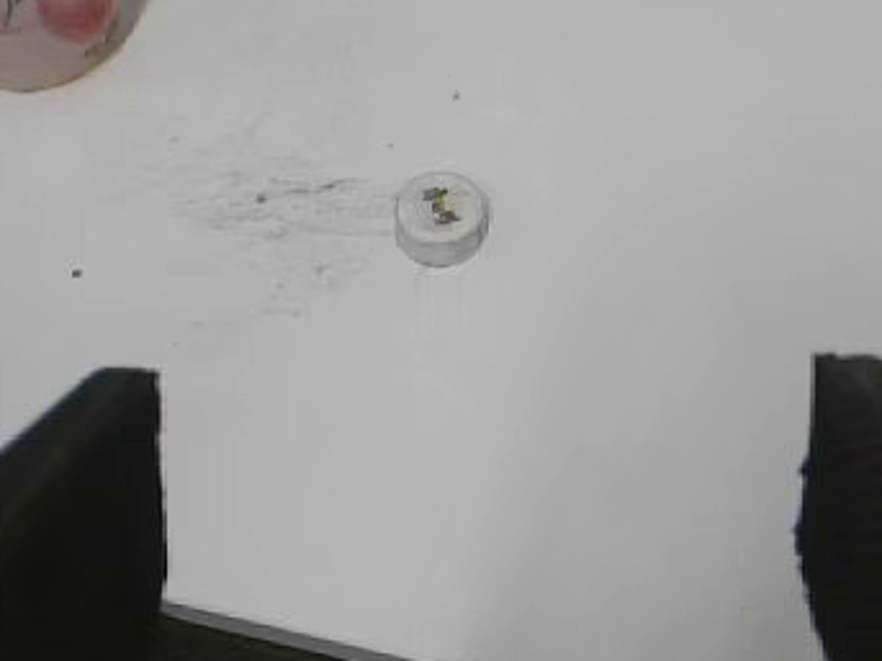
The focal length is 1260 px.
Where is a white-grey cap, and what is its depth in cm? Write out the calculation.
Pixel: (441, 212)
Endpoints: (443, 173), (443, 266)
Span in the image = 266 - 173 = 93 px
Real span ~ 3.0 cm
Distance = focal length * real span / span in the image = 1260 * 3.0 / 93 = 40.6 cm
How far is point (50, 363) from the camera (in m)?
0.38
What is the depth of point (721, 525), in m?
0.35
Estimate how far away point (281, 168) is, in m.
0.42
